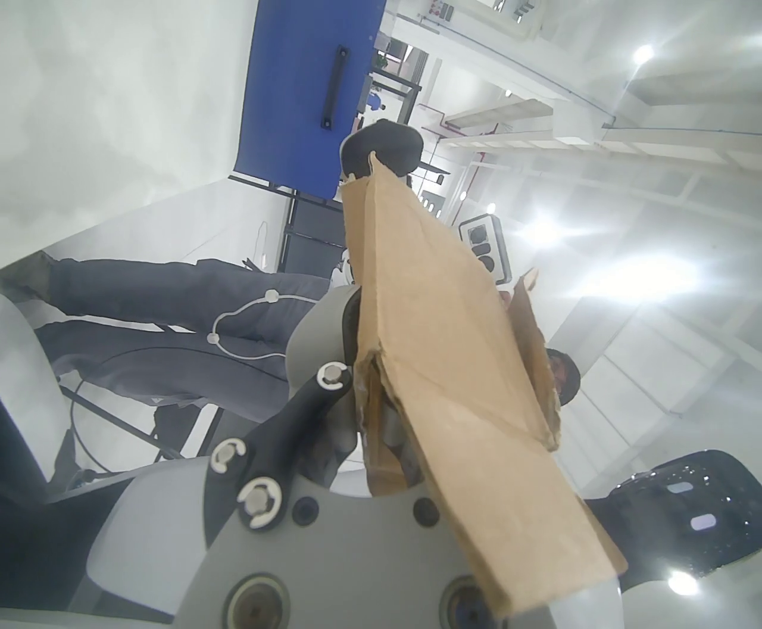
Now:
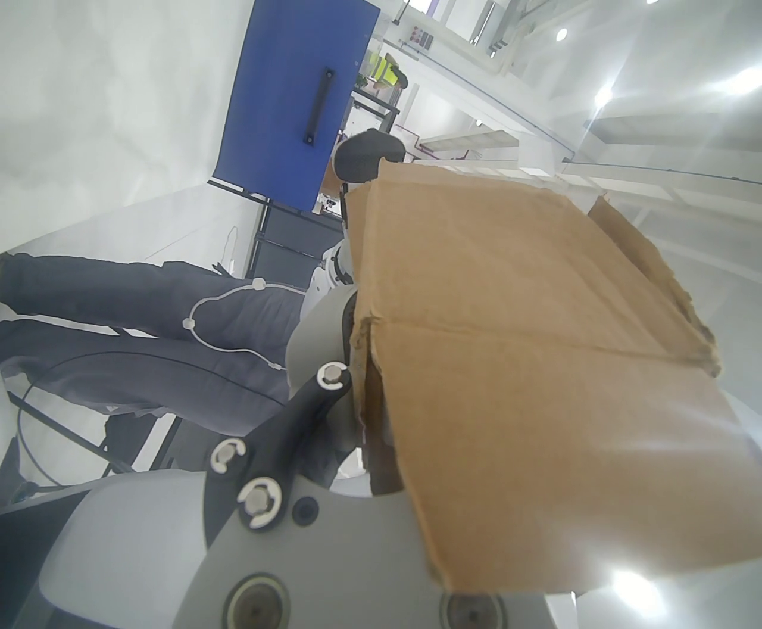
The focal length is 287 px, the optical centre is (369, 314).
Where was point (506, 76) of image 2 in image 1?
[536, 41]
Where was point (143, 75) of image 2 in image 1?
[152, 73]
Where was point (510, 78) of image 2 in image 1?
[540, 43]
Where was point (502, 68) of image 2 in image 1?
[530, 33]
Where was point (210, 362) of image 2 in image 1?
[244, 354]
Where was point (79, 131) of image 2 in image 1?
[93, 134]
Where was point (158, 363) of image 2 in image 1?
[197, 356]
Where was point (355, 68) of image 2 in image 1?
[369, 44]
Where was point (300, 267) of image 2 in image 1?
[329, 257]
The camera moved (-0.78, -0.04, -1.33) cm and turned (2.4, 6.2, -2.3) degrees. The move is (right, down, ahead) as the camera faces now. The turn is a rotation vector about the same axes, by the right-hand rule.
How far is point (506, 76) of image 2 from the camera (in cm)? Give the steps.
Match in image 1: (536, 41)
Lens distortion: too large to triangulate
Estimated depth: about 469.1 cm
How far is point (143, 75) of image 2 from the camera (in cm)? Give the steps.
Match in image 1: (152, 73)
Lens distortion: too large to triangulate
Estimated depth: about 24.5 cm
